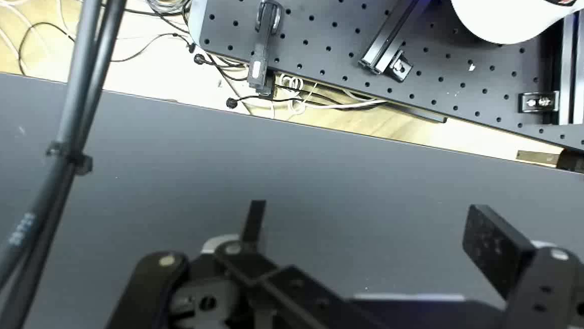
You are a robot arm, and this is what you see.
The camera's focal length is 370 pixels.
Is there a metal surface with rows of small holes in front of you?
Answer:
Yes, there is a dark one with rows of small holes at the top right.
Which one's further back, the spot near <327, 166> or the point at <510, 236>?
Answer:
the spot near <327, 166>
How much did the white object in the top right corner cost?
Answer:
I can't tell its price from here.
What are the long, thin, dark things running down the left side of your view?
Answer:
They are cables, held together by a tie.
